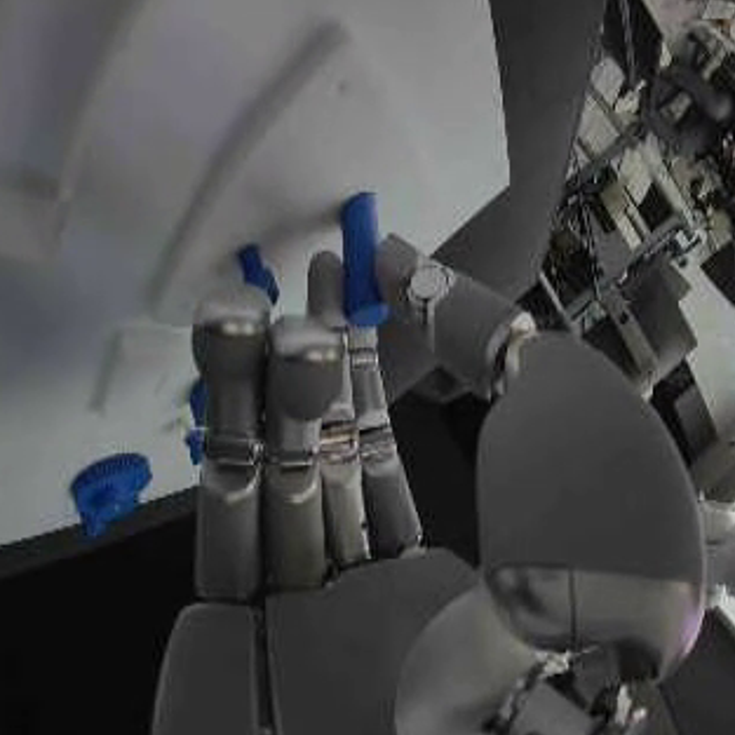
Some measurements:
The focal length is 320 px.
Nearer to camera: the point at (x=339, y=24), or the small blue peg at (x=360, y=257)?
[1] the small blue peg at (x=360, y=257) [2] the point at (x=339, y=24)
[2] the point at (x=339, y=24)
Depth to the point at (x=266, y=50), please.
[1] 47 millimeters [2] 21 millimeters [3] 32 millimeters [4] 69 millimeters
[4] 69 millimeters
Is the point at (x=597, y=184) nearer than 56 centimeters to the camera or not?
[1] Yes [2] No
[2] No
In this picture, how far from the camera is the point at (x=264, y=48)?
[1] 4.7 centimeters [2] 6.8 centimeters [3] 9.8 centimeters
[2] 6.8 centimeters
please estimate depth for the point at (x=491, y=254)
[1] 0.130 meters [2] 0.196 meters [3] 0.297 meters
[3] 0.297 meters
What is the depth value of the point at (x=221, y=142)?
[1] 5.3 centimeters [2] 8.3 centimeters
[2] 8.3 centimeters
